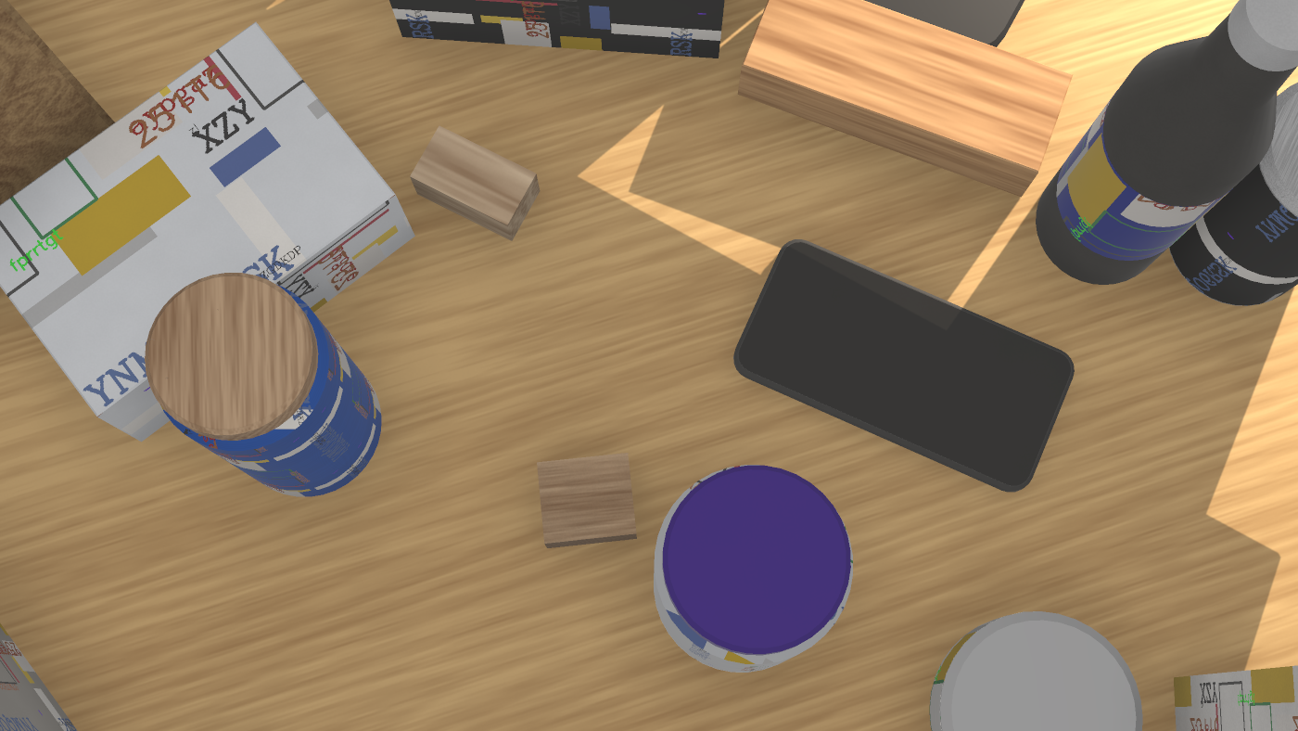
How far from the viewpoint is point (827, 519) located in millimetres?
604

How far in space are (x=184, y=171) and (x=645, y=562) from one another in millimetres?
264

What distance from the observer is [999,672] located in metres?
0.674

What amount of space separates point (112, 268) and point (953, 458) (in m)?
0.376

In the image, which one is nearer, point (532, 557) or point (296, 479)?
point (296, 479)

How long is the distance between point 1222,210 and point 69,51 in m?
0.537

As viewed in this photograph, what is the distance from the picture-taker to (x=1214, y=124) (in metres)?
0.584

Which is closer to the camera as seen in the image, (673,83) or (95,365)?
(95,365)

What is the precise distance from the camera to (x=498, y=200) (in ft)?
2.397

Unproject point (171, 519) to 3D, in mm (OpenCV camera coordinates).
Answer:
(-215, 69, 724)

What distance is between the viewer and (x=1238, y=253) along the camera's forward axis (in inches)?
27.11

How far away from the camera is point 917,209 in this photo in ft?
2.480

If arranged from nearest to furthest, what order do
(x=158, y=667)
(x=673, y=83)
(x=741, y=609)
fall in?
(x=741, y=609) < (x=158, y=667) < (x=673, y=83)

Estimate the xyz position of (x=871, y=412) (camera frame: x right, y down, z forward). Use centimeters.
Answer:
(10.0, 2.1, 72.6)

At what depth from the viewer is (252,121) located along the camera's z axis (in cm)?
69.9

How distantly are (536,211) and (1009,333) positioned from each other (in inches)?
8.90

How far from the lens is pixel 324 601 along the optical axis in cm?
71.5
